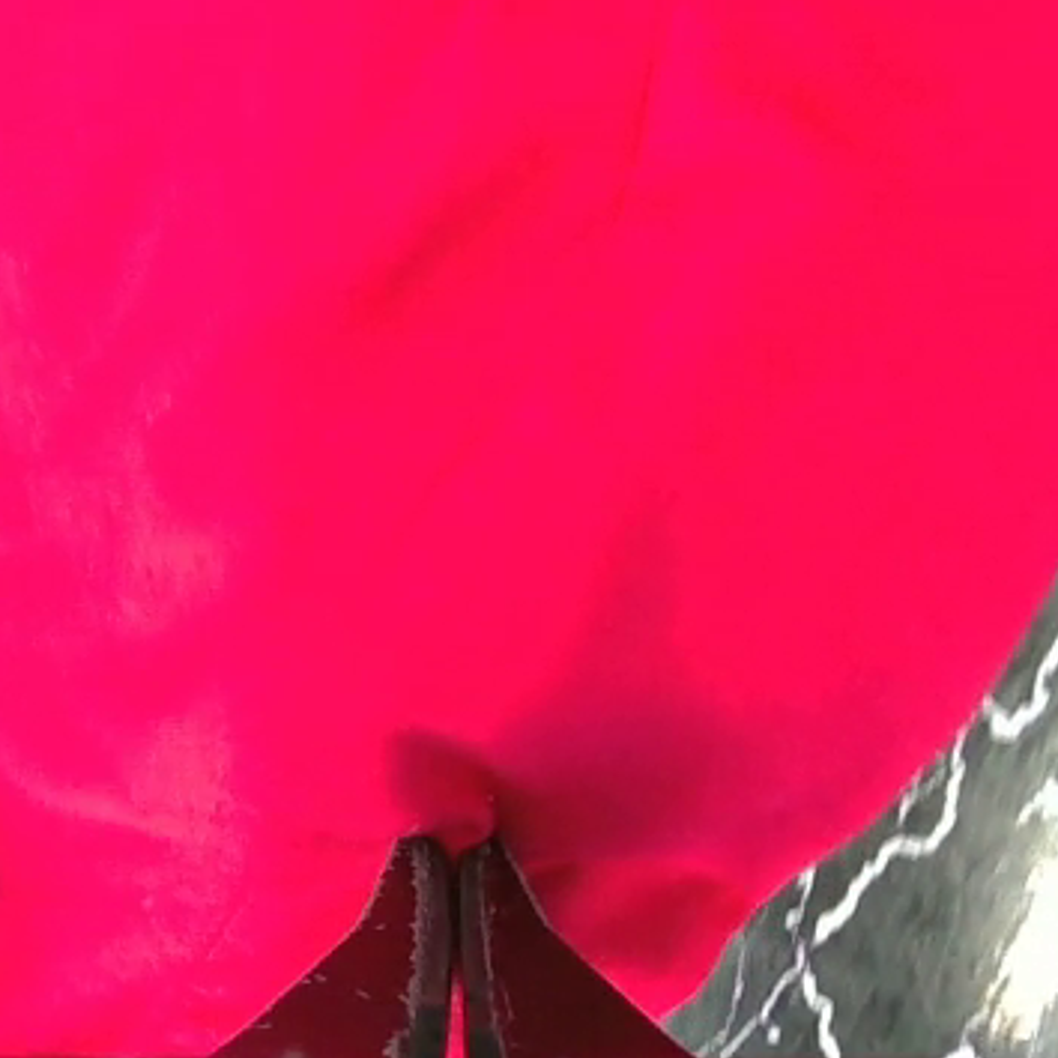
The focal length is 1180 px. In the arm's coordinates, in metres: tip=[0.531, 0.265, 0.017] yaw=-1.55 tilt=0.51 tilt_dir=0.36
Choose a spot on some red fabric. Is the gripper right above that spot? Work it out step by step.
Red fabric: at (130, 452)
Where the gripper would land: (455, 858)
Gap right in the image ~ -0.034 m
Gap up in the image ~ 0.052 m
Image right, in the arm's axes = (cos(yaw), sin(yaw)) = (cos(-1.55), sin(-1.55)) = (0.021, -1.000)
Image up, in the arm's axes = (-sin(yaw), cos(yaw)) = (1.000, 0.021)
Move = gap right * image right + gap up * image up = -0.034 * (0.021, -1.000) + 0.052 * (1.000, 0.021) = (0.051, 0.035) m
Target = tip + move = (0.531, 0.265) + (0.051, 0.035) = (0.582, 0.300) m
Distance to move = sqrt(0.051**2 + 0.035**2) = 0.062 m
Lined up (within 0.02 m)? 0.062 >= 0.02, so no
